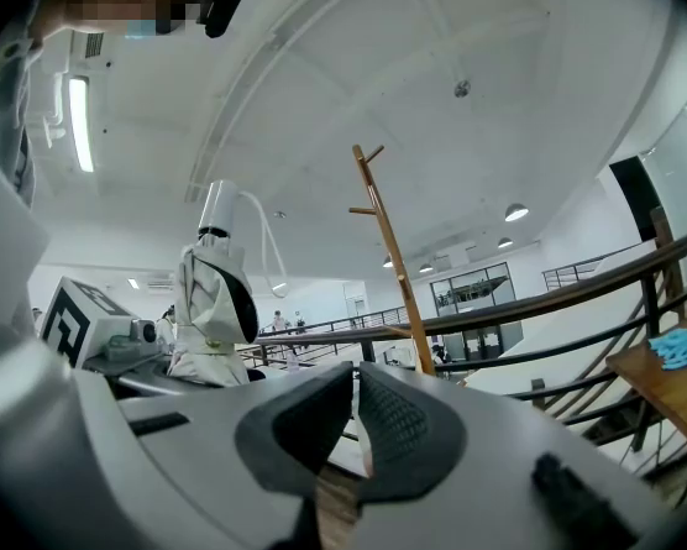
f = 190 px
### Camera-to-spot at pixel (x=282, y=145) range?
7.6 feet.

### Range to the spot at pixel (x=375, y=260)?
18.9 feet.

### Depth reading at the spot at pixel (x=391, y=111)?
6.6 feet.

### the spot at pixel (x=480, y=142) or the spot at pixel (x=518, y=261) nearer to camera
The spot at pixel (x=480, y=142).

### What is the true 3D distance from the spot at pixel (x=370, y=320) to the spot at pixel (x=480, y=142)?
16.8 feet.

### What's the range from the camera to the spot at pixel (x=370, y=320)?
18.1 feet.

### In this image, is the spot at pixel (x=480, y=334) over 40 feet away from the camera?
No.

